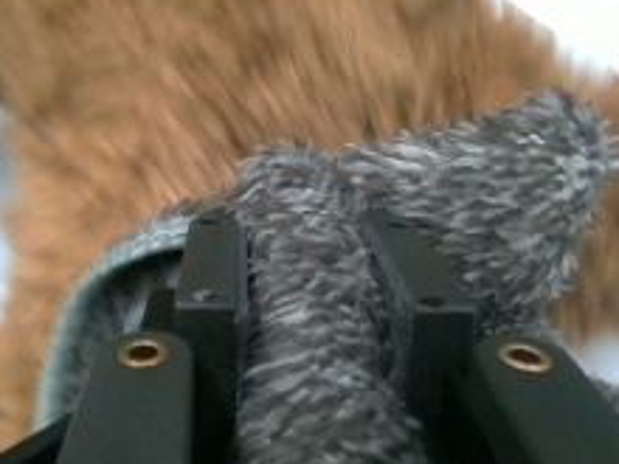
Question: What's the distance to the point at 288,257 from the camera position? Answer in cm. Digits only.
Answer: 9.1

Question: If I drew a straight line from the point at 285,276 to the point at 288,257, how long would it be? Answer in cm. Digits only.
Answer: 0.4

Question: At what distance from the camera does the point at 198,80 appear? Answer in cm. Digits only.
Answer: 16.6

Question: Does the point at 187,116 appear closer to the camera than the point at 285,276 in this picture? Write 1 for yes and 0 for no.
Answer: 0

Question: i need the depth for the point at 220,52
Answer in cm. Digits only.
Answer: 16.8

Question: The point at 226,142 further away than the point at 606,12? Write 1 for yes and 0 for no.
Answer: 0

